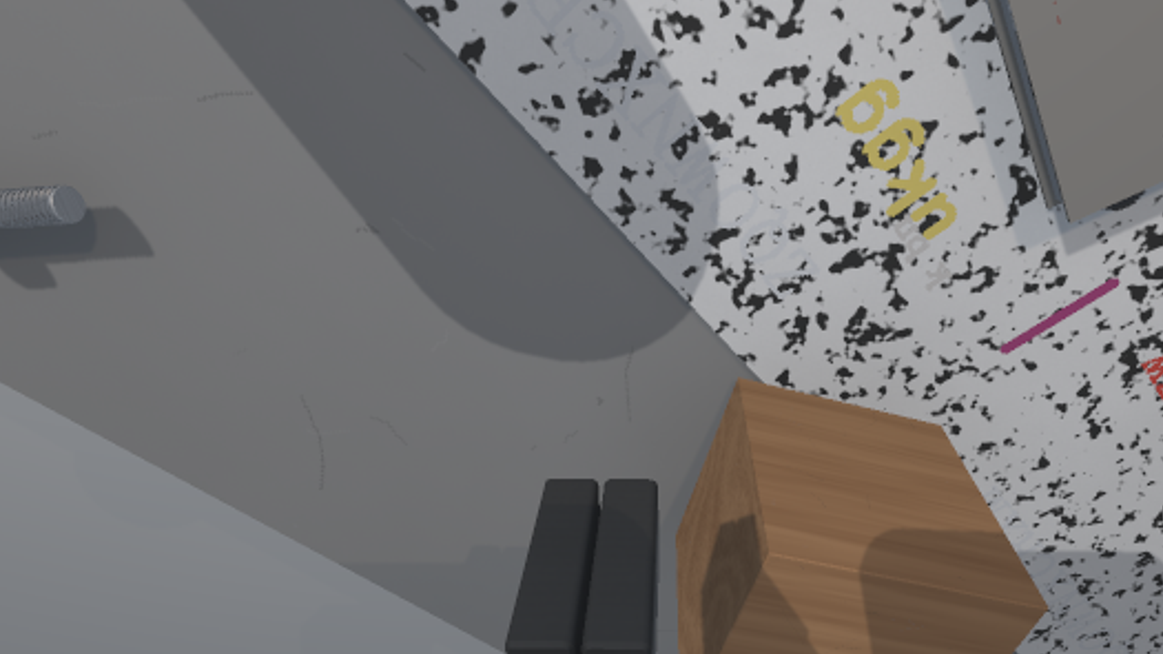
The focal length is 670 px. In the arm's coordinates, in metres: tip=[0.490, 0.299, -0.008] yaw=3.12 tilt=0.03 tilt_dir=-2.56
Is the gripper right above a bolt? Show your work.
Bolt: pixel (21, 209)
Going straight down, the gripper lands at: (626, 313)
Error right in the image ≈ -0.120 m
Error up in the image ≈ 0.030 m
Image right, in the arm's axes = (cos(yaw), sin(yaw)) = (cos(3.12), sin(3.12)) = (-1.000, 0.022)
Image up, in the arm's axes = (-sin(yaw), cos(yaw)) = (-0.022, -1.000)
Move = error right * image right + error up * image up = -0.120 * (-1.000, 0.022) + 0.030 * (-0.022, -1.000) = (0.119, -0.033) m
Target = tip + move = (0.490, 0.299) + (0.119, -0.033) = (0.609, 0.266) m
Length of the move = sqrt(0.119^2 + (-0.033)^2) = 0.123 m
Lined up (within 0.02 m)? 0.123 >= 0.02, so no
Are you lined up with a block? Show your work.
Block: pixel (840, 581)
Going straight down, the gripper lands at: (626, 313)
Error right in the image ≈ 0.040 m
Error up in the image ≈ -0.023 m
Image right, in the arm's axes = (cos(yaw), sin(yaw)) = (cos(3.12), sin(3.12)) = (-1.000, 0.022)
Image up, in the arm's axes = (-sin(yaw), cos(yaw)) = (-0.022, -1.000)
Move = error right * image right + error up * image up = 0.040 * (-1.000, 0.022) + (-0.023) * (-0.022, -1.000) = (-0.039, 0.024) m
Target = tip + move = (0.490, 0.299) + (-0.039, 0.024) = (0.451, 0.323) m
Length of the move = sqrt((-0.039)^2 + 0.024^2) = 0.046 m
Lined up (within 0.02 m)? 0.046 >= 0.02, so no
